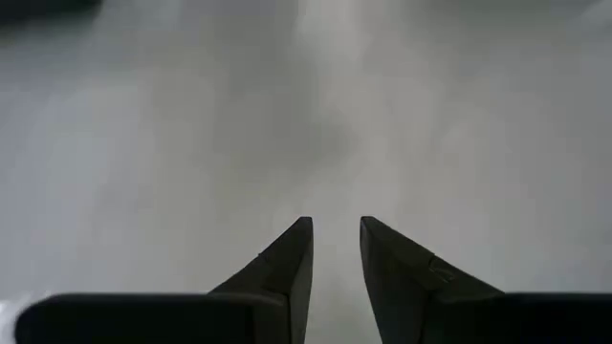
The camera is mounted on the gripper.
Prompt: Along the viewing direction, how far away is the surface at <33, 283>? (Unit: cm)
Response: 20.6 cm

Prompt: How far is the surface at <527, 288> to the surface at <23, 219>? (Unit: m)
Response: 0.336 m

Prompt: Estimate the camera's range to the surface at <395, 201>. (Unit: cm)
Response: 19.3 cm

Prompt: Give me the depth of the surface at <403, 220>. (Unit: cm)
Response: 18.7 cm

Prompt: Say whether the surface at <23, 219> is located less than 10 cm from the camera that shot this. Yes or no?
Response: no

